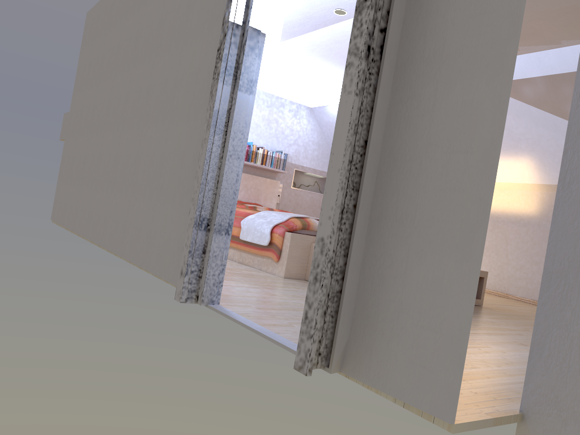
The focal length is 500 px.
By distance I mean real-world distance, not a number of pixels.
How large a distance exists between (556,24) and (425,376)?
379 cm

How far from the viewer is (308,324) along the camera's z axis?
1.55 meters

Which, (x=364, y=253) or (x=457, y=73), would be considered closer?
(x=457, y=73)

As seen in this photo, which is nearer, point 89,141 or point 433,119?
point 433,119

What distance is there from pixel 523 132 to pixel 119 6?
13.8 feet

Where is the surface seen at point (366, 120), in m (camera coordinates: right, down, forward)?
(0.25, -0.32, 1.64)

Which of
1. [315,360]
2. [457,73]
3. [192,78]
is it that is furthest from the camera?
[192,78]

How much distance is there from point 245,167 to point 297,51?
6.35ft

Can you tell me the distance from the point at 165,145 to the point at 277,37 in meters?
1.02

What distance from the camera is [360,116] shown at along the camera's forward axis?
5.33 feet

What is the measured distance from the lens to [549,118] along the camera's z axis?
4.96 m

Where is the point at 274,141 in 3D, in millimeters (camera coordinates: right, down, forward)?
(-220, -1106, 7348)

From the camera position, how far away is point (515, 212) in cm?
575

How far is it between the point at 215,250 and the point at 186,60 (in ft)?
4.60

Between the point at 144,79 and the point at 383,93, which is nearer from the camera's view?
the point at 383,93

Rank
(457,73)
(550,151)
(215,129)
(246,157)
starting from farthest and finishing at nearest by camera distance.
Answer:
(246,157) > (550,151) > (215,129) > (457,73)

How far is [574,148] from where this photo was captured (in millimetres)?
1498

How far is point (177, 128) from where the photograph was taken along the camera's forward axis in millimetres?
3073

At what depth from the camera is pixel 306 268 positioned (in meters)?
4.04

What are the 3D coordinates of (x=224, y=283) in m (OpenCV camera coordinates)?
(-0.41, 0.41, 3.10)

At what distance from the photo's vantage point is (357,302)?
5.37ft

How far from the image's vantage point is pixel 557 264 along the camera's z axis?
1.49m

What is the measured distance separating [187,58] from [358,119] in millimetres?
1828
